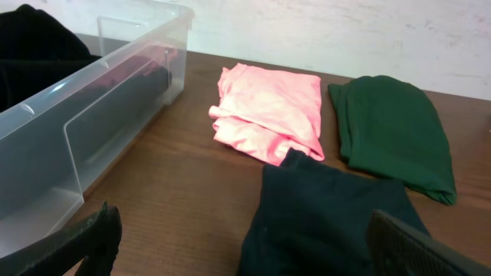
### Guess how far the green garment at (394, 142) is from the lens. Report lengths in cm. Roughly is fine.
about 34 centimetres

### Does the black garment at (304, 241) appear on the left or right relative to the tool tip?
right

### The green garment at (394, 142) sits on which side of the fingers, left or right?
right

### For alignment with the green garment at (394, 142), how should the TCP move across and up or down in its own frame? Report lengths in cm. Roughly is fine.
21 centimetres right, 8 centimetres down

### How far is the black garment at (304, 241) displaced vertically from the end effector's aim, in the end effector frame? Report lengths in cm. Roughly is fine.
11 centimetres down

